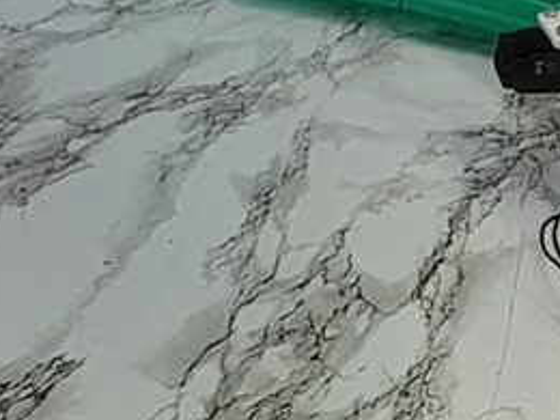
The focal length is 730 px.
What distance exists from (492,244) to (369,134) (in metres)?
0.099

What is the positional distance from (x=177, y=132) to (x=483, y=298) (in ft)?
0.634

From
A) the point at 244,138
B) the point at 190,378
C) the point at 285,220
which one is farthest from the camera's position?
the point at 244,138

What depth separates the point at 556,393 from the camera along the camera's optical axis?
1.064ft

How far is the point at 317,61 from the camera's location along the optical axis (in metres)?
0.467

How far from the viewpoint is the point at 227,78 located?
44.7cm

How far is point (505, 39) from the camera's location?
0.331 meters

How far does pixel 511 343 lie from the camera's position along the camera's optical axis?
0.341 m

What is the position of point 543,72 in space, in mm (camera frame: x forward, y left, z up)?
(324, -124, 64)

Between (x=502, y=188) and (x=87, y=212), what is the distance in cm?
23.3

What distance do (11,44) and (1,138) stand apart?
0.091 metres

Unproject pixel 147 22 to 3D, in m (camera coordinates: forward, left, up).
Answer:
(0.480, 0.091, 0.127)

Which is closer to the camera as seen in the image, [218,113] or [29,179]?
[29,179]

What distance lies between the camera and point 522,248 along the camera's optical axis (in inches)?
14.95

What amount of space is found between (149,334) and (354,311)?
98 mm

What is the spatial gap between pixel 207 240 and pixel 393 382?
0.117m

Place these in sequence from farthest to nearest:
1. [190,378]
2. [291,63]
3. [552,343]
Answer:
[291,63] > [552,343] > [190,378]

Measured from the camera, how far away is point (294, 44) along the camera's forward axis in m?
0.477

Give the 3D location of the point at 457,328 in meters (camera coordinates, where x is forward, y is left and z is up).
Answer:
(0.345, -0.086, -0.058)

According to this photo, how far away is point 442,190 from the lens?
1.321ft

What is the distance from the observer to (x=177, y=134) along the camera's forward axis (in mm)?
412

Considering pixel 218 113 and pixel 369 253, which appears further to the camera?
pixel 218 113

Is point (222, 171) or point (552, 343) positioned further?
point (222, 171)
